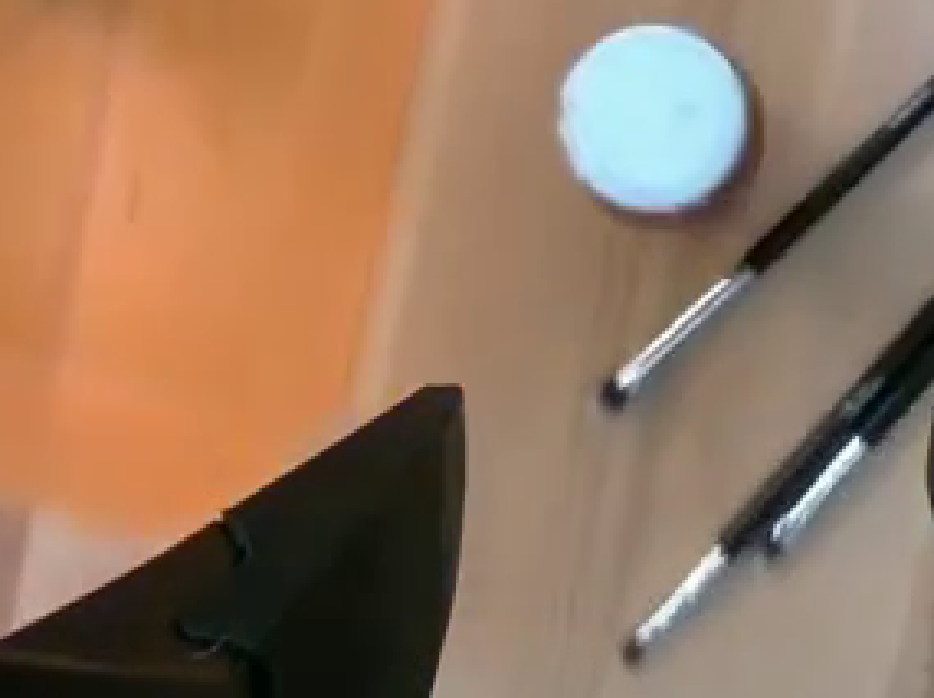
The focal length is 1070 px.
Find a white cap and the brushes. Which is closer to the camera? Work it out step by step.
White cap: at (657, 119), depth ≈ 15.2 cm
Brushes: at (925, 299), depth ≈ 24.4 cm
Compare the depths: 15.2 < 24.4
Closer to the camera: white cap
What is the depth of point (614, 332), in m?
0.254
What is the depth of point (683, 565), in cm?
25.4
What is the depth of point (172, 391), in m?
0.271
